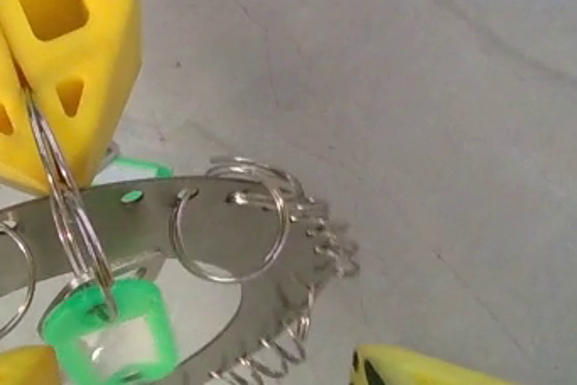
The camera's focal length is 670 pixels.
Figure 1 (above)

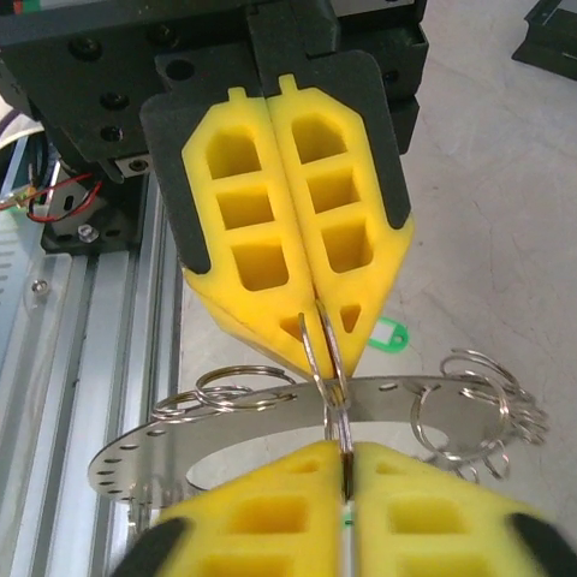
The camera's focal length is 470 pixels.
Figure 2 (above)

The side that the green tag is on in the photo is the right.
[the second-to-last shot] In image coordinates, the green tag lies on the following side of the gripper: left.
